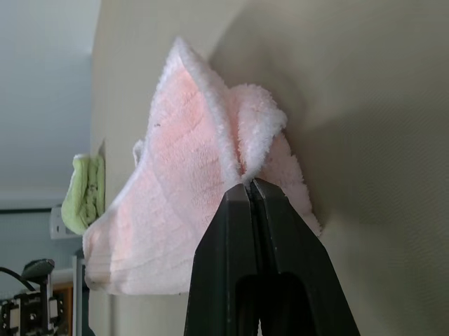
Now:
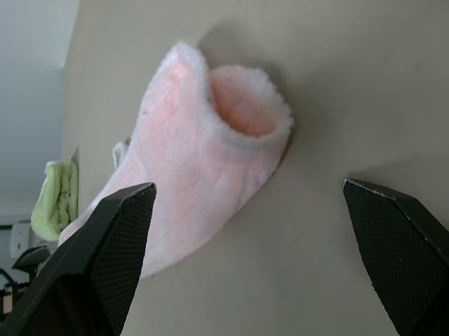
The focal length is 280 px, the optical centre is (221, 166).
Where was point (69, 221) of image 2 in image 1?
[97, 216]
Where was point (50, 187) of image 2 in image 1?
[77, 180]
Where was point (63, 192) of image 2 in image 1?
[90, 185]
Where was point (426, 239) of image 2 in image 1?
on the gripper
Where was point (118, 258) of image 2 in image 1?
on the gripper
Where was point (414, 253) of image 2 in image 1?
on the gripper
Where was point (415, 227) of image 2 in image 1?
on the gripper
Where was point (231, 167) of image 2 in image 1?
moved
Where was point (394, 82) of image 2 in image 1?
out of view
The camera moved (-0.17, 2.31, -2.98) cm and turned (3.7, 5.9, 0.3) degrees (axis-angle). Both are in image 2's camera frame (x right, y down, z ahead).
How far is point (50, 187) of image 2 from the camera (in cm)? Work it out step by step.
In image 1: (77, 180)
Lens distortion: small
Without the rotation = (77, 180) rotated by (-3.7, -5.9, -0.3) degrees = (38, 201)
Disparity in y = 201 − 187 = 14 px
Pixels from centre = 201 − 166 = 35 px
Depth = (focal length × move down − pixels from centre × move ahead) / disparity = (280 × 2.31 − 35 × (-2.98)) / 14 = (646.8 − (-104.3)) / 14 = 751.1 / 14 = 53.6 cm
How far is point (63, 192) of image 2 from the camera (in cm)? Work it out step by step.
In image 1: (90, 185)
Lens distortion: small
Without the rotation = (90, 185) rotated by (-3.7, -5.9, -0.3) degrees = (52, 206)
Disparity in y = 206 − 192 = 14 px
Pixels from centre = 206 − 166 = 40 px
Depth = (focal length × move down − pixels from centre × move ahead) / disparity = (280 × 2.31 − 40 × (-2.98)) / 14 = (646.8 − (-119.2)) / 14 = 766 / 14 = 54.7 cm
